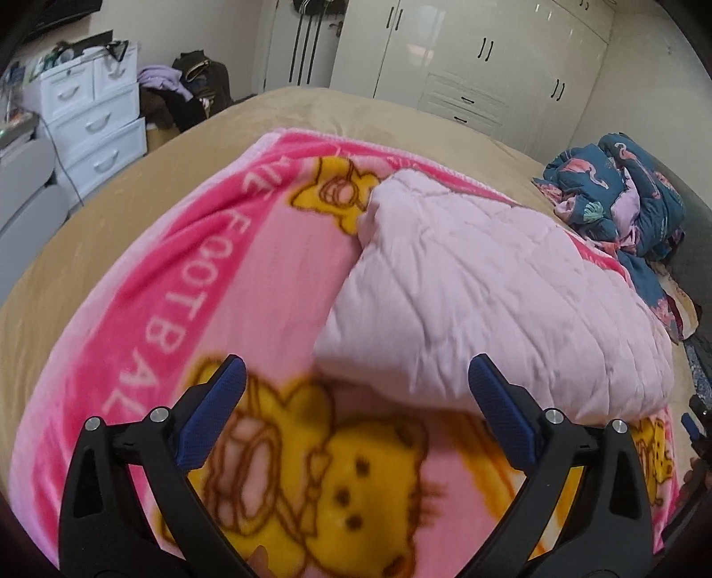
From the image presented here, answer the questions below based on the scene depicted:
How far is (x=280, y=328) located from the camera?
23.9 centimetres

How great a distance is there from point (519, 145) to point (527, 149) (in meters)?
0.109

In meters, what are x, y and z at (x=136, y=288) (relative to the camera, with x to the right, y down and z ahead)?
(-0.225, 0.005, 0.216)

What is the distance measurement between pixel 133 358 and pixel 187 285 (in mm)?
94

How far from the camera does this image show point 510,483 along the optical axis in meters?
0.171

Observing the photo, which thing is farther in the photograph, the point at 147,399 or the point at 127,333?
the point at 127,333

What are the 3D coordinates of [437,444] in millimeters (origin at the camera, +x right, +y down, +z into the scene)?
(69, 136, 195)

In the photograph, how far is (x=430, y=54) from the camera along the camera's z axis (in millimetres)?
1608

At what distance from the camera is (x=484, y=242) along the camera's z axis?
0.745ft

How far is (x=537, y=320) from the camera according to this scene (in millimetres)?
176

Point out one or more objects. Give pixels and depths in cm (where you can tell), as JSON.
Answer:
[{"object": "pale pink quilted garment", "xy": [481, 302], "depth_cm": 18.1}, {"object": "tan bed cover", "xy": [111, 208]}, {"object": "bright pink cartoon blanket", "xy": [187, 284], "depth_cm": 24.0}]

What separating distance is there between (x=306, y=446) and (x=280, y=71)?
331.7cm

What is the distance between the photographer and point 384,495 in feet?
0.528

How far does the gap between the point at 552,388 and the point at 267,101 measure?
3.662 ft

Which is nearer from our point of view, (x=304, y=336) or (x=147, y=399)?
(x=147, y=399)

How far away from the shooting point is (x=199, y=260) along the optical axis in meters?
0.263

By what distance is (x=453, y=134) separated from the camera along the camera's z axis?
1033 millimetres

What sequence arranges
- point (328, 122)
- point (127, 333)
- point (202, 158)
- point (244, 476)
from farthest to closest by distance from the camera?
point (328, 122)
point (202, 158)
point (127, 333)
point (244, 476)
